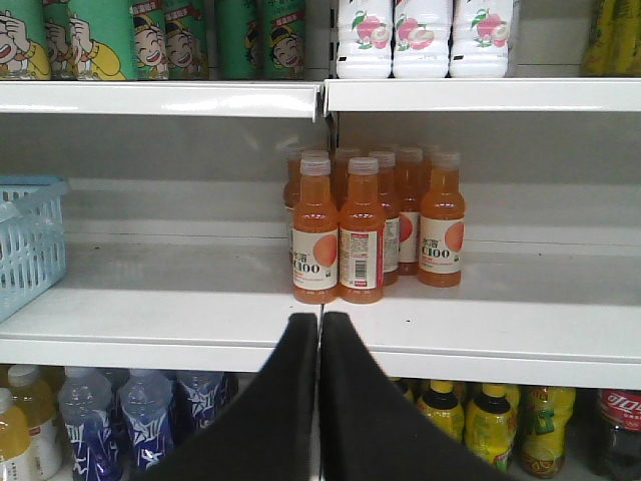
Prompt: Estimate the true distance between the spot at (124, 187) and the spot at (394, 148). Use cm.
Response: 49.3 centimetres.

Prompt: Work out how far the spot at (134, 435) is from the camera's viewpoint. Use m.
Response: 0.712 metres.

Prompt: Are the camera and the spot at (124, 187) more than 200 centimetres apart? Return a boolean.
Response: False

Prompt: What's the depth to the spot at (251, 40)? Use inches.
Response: 29.9 inches.

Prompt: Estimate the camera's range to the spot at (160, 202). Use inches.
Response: 35.7 inches.

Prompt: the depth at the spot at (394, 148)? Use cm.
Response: 76.7 centimetres.

